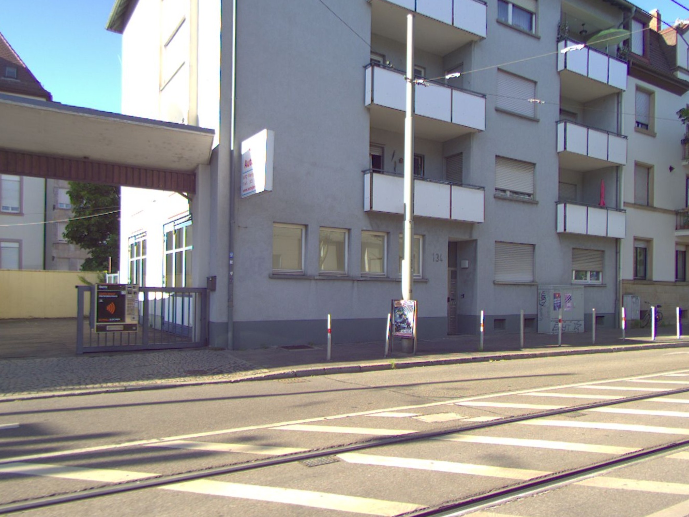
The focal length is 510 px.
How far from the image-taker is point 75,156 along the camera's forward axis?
35.9 ft

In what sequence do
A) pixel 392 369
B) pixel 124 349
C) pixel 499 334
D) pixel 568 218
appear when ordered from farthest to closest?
pixel 568 218, pixel 499 334, pixel 124 349, pixel 392 369

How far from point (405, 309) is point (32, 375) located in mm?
8056

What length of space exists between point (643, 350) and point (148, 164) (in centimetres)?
1351

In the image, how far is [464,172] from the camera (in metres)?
17.2

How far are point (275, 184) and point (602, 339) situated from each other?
10587mm

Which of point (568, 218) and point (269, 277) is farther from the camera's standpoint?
point (568, 218)

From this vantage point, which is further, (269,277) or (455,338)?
(455,338)

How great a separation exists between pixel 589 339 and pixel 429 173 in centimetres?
705

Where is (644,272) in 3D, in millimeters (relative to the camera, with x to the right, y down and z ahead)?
(13050, 652, 23594)

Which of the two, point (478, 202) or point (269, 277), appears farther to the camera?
point (478, 202)

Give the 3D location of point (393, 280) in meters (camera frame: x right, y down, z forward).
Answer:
(1.40, 0.64, 15.15)

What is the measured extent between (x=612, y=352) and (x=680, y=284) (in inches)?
582

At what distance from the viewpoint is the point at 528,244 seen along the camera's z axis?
748 inches

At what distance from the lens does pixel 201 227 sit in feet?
40.4

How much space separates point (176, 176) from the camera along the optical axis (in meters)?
12.3

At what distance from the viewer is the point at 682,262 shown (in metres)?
25.6

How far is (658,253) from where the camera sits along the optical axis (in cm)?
2414

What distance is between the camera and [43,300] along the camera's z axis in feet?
73.5

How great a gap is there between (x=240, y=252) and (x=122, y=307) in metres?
3.04

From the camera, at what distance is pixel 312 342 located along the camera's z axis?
12.9m

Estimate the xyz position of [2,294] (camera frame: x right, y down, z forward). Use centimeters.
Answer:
(-1529, 150, 2146)

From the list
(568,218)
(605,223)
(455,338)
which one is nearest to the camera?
(455,338)
